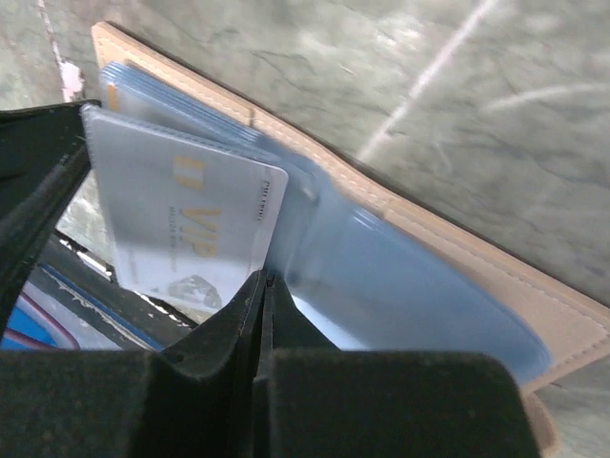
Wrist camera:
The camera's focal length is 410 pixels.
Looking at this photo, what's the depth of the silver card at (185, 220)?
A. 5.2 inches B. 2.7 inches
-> A
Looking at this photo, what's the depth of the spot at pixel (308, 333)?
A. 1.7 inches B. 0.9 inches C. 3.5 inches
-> C
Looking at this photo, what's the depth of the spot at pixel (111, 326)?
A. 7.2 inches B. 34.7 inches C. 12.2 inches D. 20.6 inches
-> C
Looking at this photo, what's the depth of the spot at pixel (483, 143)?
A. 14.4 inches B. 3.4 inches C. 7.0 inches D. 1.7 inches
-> B
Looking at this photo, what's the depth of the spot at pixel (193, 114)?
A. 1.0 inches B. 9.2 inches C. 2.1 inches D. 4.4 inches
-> D
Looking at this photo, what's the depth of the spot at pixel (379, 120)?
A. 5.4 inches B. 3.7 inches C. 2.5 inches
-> B
